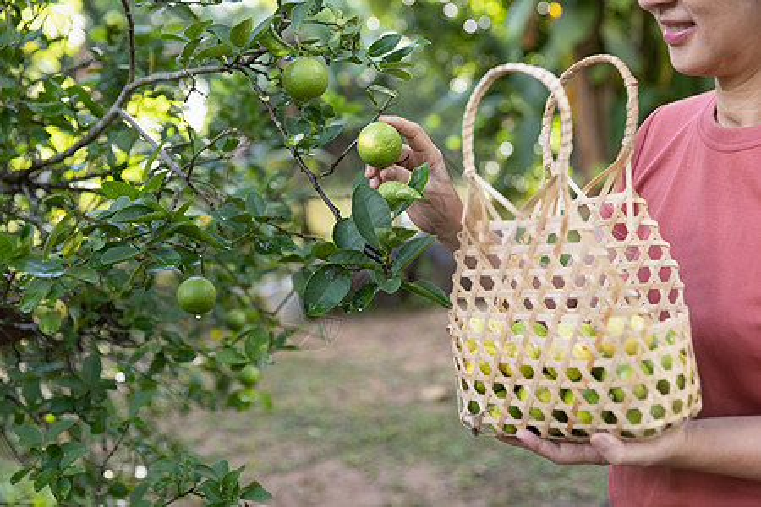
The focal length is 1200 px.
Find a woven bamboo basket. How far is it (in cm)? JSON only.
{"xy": [567, 296], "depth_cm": 108.5}
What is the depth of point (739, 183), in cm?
125.9
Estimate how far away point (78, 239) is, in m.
1.28
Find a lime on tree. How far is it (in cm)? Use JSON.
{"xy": [379, 144], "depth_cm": 128.6}
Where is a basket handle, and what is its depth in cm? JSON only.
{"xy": [563, 122], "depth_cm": 107.9}
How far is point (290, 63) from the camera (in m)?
1.30
